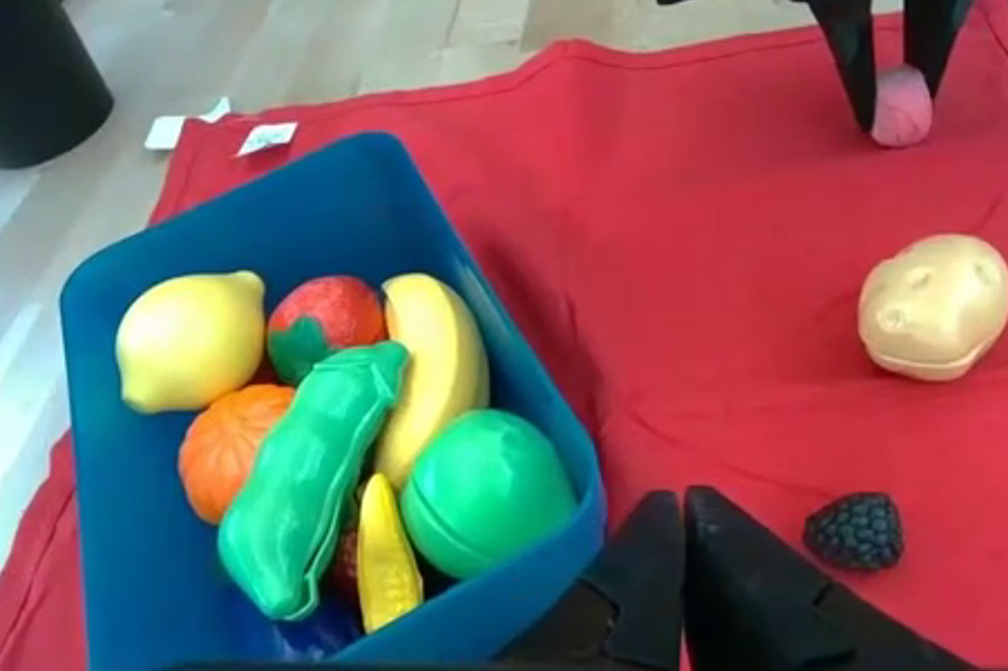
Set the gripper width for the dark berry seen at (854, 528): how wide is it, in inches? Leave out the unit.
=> 1.1
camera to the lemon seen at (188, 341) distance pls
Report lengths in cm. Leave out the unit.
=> 23.9
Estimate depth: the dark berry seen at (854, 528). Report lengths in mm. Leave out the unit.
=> 207
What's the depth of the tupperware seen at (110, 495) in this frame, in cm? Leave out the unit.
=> 20.5
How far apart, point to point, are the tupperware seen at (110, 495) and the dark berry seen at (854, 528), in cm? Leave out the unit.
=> 21.3
